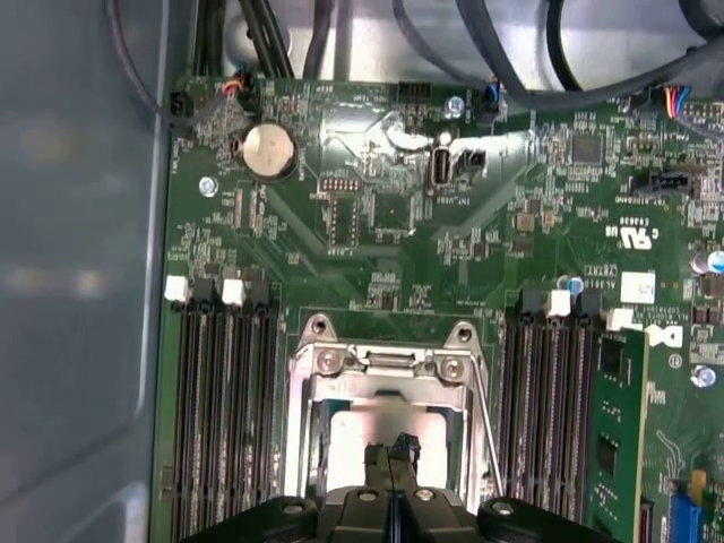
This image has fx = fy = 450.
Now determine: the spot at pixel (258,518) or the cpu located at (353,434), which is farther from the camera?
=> the cpu located at (353,434)
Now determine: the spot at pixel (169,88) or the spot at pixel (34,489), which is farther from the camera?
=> the spot at pixel (169,88)
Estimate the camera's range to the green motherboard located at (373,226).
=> about 176 mm
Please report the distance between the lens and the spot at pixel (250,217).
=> about 177 mm
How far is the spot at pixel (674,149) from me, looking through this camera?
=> about 173 mm
